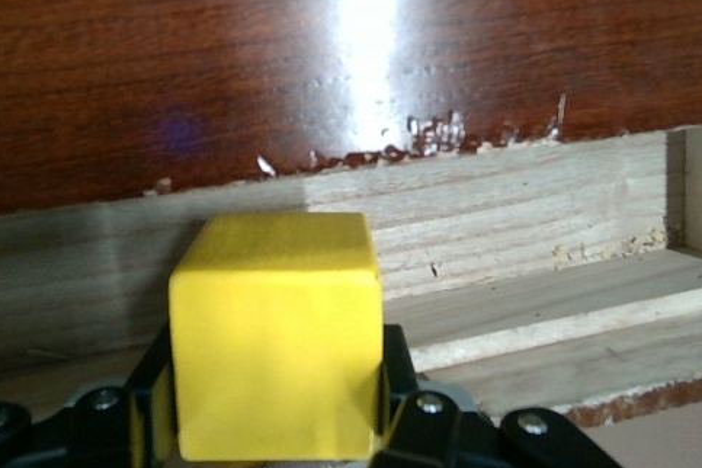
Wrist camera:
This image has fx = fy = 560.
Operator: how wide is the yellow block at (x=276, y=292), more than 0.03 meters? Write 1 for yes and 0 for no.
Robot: 1
